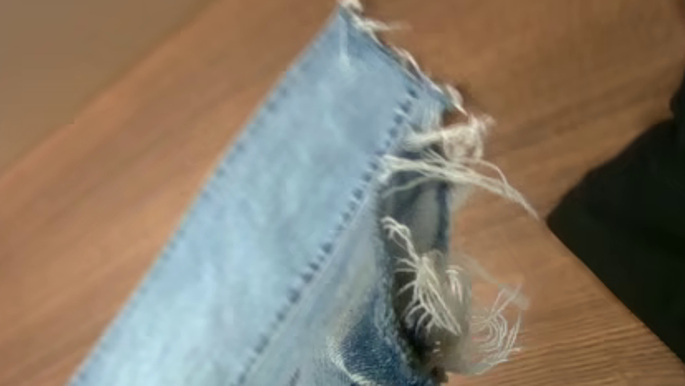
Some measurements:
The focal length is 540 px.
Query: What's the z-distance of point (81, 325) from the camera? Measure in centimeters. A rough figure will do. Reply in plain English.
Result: Looking through the camera, point (81, 325) is about 56 cm away.
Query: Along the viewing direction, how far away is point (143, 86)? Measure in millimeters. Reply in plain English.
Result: Point (143, 86) sits 531 mm from the camera.
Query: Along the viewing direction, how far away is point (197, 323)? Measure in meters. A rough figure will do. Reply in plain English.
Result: Point (197, 323) lies at roughly 0.46 m from the camera.
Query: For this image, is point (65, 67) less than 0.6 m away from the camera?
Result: Yep.
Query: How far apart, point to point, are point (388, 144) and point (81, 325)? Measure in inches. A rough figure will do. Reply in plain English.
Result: Taking depth into account, point (388, 144) and point (81, 325) are 15 in apart.
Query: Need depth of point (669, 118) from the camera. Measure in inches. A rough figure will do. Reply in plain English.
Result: Measured from the camera, point (669, 118) is 11 in away.
